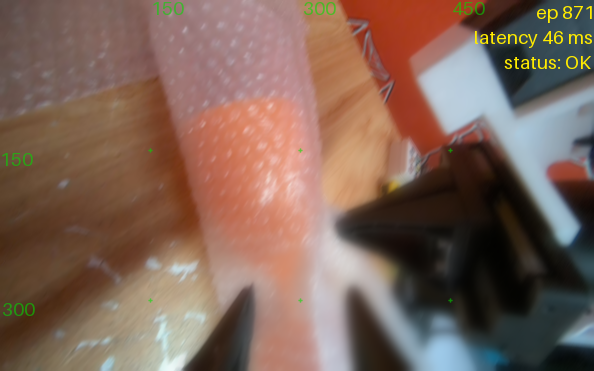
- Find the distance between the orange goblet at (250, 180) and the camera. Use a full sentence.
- From where the picture was taken, the orange goblet at (250, 180) is about 129 mm away.
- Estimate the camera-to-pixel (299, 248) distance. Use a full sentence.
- In this image, the depth of pixel (299, 248) is roughly 135 mm.
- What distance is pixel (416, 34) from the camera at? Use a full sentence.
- Pixel (416, 34) appears at a camera distance of 434 mm.
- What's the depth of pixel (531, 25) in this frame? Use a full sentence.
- Pixel (531, 25) has a depth from the camera of 63 mm.
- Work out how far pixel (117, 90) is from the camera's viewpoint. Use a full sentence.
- From the lens, pixel (117, 90) is about 144 mm away.
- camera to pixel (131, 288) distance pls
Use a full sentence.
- Pixel (131, 288) is at a depth of 129 mm.
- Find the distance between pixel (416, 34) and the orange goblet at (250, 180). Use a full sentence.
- As the crow flies, pixel (416, 34) to the orange goblet at (250, 180) is 500 mm.
